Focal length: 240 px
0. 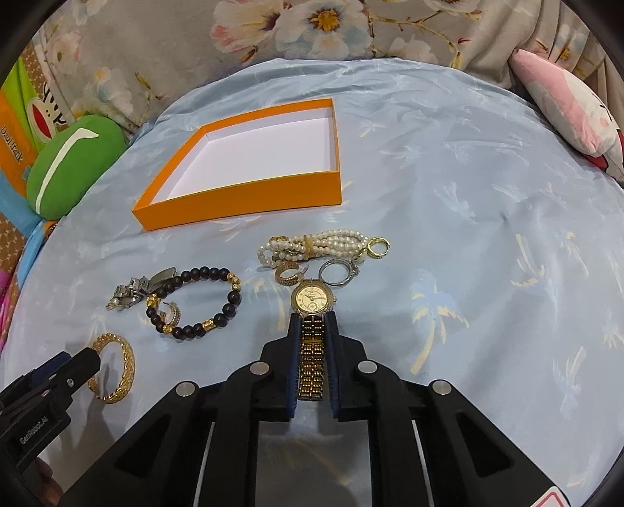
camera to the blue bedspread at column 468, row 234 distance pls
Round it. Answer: 15 cm
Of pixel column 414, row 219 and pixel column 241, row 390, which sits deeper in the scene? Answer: pixel column 414, row 219
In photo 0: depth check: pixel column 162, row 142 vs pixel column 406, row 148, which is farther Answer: pixel column 162, row 142
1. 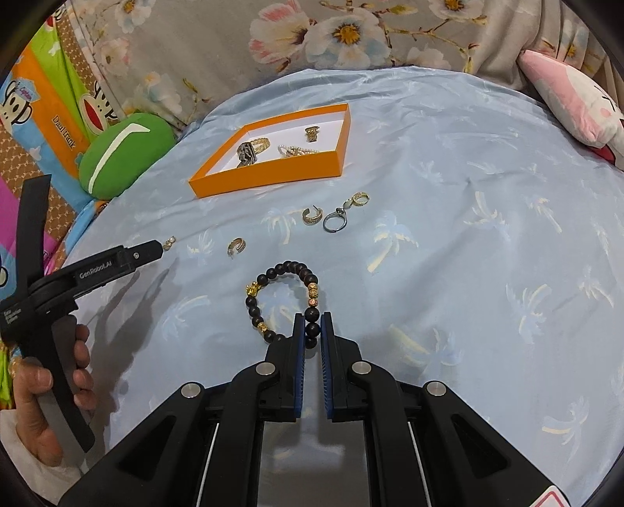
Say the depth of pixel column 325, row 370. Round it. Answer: 8 cm
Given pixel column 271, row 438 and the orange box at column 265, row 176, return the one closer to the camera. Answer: pixel column 271, row 438
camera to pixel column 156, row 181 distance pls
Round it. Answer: 46 cm
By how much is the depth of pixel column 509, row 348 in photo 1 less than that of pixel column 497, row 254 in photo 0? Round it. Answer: 3 cm
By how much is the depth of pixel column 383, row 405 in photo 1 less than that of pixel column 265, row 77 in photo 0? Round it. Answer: 33 cm
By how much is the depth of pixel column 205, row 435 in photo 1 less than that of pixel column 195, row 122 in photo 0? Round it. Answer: 36 cm
